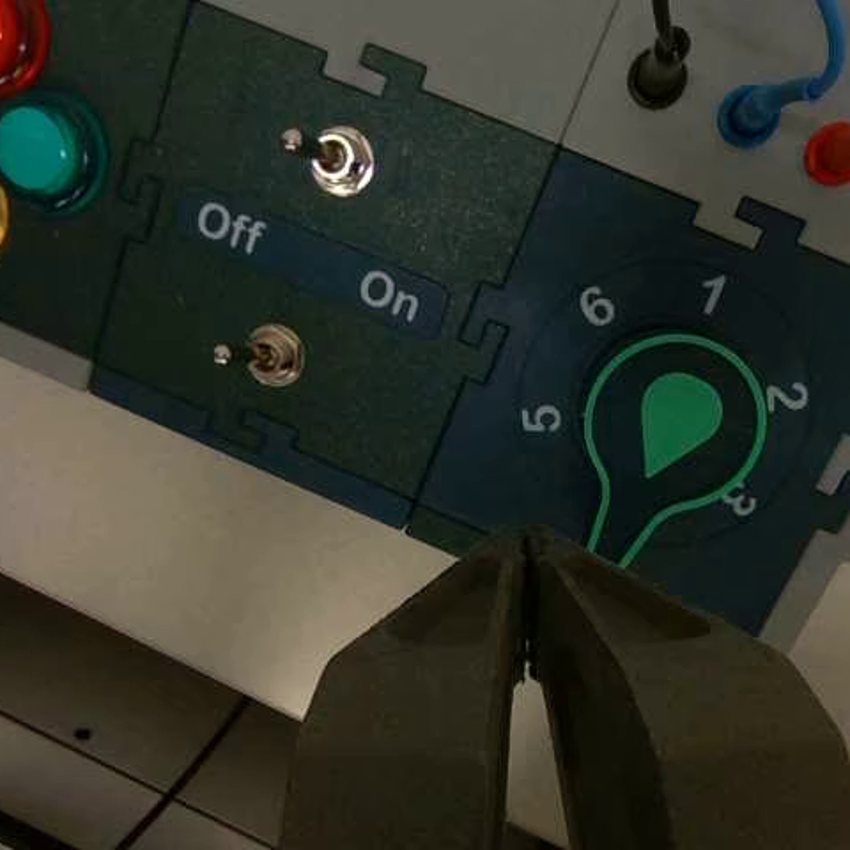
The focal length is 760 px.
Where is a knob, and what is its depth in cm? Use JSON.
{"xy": [670, 427], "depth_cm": 17.5}
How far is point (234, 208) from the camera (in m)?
0.199
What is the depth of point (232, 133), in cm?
19.5
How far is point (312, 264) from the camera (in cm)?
19.9
